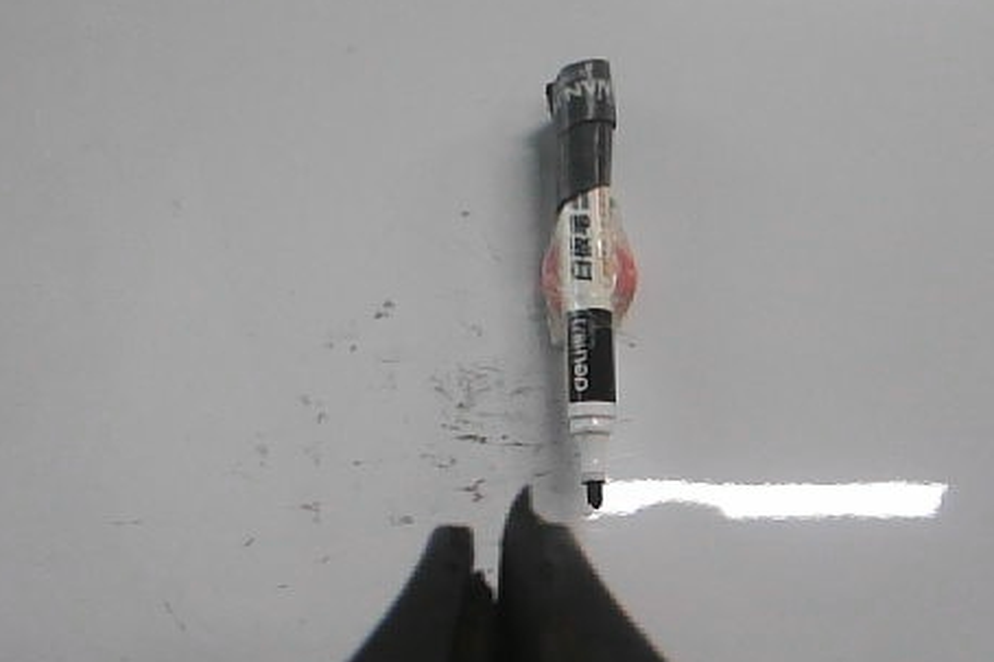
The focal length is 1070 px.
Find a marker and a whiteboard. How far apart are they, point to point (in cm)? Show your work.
Marker: at (588, 287), depth: about 32.0 cm
Whiteboard: at (90, 210), depth: about 35.1 cm
Offset across the image: about 16.1 cm
Depth offset = 35.1 - 32.0 = 3.1 cm
Straight-line distance = sqrt(offset across the image^2 + depth offset^2) = sqrt(16.1^2 + 3.1^2) = 16.4 cm
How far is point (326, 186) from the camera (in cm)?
35.2
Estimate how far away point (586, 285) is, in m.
0.320
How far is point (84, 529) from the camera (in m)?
0.333
